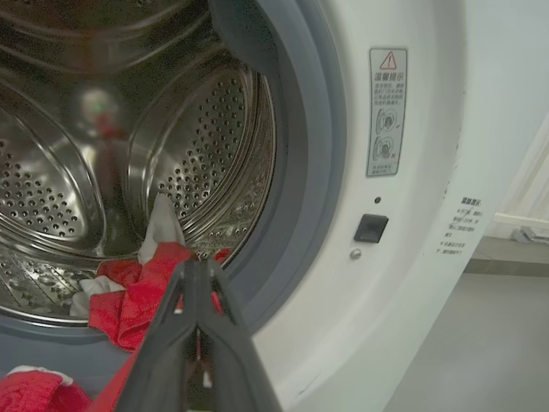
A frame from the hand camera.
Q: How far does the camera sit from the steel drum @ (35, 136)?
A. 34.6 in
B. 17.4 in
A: B.
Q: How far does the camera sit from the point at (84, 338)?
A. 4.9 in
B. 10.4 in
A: B.
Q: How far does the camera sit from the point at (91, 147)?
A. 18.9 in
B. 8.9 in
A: A.
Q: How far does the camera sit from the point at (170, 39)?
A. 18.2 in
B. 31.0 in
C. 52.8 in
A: A.
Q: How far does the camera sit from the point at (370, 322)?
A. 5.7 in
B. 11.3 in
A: B.
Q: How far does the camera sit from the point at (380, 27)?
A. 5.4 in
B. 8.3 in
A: B.
